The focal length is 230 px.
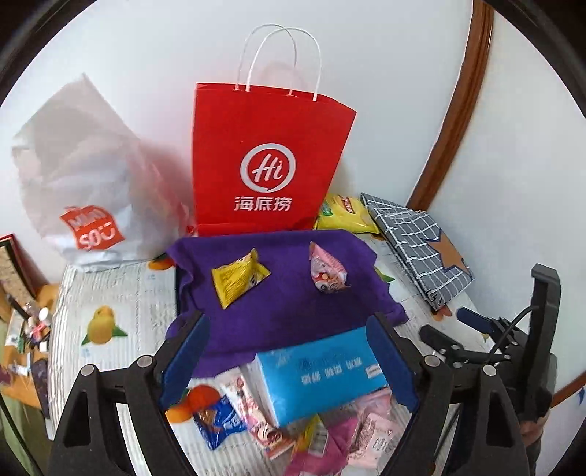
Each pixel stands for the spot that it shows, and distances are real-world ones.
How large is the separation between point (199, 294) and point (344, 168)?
0.44m

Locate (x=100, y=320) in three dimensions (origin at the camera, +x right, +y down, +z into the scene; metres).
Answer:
(-0.283, 0.099, 0.238)

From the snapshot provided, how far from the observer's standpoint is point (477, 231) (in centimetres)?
48.5

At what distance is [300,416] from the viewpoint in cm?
18.5

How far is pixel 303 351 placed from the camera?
0.23 metres

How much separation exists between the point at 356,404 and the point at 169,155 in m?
0.51

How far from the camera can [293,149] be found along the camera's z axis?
303 mm

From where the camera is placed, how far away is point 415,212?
628 millimetres

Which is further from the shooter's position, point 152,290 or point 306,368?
point 152,290

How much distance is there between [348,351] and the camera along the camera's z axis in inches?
9.58

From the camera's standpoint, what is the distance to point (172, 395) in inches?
2.45

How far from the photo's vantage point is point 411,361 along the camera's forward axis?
0.07 m

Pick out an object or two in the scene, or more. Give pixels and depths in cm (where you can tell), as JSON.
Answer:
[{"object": "yellow chip bag", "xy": [344, 214], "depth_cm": 48.2}, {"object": "blue tissue pack", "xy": [319, 370], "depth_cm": 22.1}, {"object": "red paper bag", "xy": [271, 161], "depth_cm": 30.9}, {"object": "yellow snack packet", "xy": [238, 276], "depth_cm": 30.9}, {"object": "folded grey checked bag", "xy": [421, 245], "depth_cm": 52.0}, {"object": "white plastic bag", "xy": [88, 176]}]

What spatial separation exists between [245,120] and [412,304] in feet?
1.42

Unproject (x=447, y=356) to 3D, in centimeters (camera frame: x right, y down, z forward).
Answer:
(13.4, 8.7, 14.1)

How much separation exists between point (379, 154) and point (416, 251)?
26.9 centimetres

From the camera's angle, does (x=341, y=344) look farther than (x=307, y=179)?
No

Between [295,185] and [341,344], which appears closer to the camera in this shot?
[341,344]
